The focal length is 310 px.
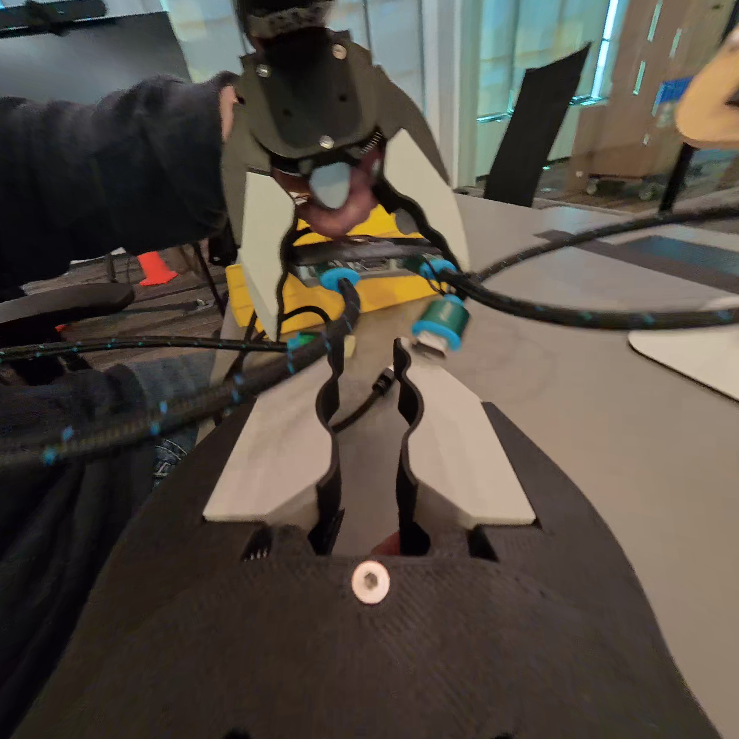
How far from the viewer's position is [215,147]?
0.246 meters

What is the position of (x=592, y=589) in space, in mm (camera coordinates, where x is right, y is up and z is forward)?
(38, -37, 53)

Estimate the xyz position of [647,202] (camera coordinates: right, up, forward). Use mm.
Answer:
(2557, 1536, 2855)

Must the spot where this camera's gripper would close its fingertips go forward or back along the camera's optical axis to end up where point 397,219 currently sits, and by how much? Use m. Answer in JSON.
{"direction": "forward", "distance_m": 0.069}

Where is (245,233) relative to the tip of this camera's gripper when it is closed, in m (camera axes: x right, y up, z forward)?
(-0.070, 0.062, 0.022)

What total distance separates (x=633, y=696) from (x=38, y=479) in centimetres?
29.9

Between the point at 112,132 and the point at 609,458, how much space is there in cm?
44.3

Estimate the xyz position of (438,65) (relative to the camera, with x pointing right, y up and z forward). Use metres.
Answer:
(0.930, 4.117, 4.196)

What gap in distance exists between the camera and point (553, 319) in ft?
0.342

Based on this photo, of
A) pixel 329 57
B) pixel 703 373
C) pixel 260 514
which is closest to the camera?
pixel 260 514

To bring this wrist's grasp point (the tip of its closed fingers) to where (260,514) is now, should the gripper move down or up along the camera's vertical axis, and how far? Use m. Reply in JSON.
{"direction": "down", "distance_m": 0.044}

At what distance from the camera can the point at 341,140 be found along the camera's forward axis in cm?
17.0

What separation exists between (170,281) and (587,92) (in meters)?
6.528

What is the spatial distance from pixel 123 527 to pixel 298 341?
7.67 inches

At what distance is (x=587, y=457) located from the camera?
0.211m

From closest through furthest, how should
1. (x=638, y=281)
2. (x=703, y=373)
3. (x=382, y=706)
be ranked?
(x=382, y=706), (x=703, y=373), (x=638, y=281)

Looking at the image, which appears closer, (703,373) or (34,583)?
(34,583)

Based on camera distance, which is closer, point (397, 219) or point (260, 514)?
point (260, 514)

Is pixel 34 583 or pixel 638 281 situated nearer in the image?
pixel 34 583

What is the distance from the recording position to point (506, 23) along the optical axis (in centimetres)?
419.5

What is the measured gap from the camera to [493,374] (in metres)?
0.292

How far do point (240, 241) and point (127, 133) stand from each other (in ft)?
0.592

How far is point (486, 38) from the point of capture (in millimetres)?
4225

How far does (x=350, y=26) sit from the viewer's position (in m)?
3.849

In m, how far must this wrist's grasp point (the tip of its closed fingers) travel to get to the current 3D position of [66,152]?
0.310

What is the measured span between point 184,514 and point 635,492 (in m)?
0.239

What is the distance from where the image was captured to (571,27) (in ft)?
14.447
